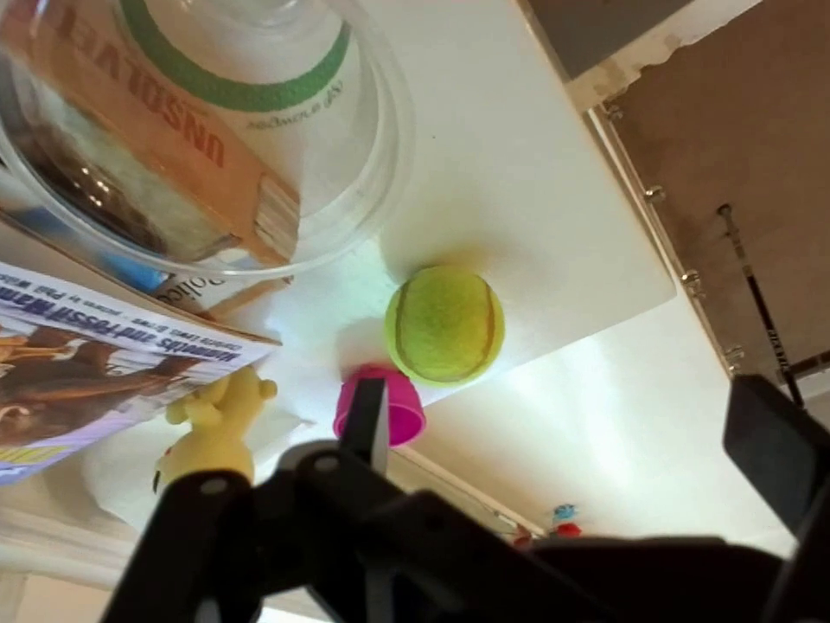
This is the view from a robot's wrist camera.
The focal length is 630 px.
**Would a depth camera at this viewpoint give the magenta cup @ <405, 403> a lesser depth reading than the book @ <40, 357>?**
No

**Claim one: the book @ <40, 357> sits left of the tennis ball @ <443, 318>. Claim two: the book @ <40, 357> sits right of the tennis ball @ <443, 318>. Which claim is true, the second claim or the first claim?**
The first claim

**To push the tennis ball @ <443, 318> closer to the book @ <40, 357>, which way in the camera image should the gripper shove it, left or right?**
Left

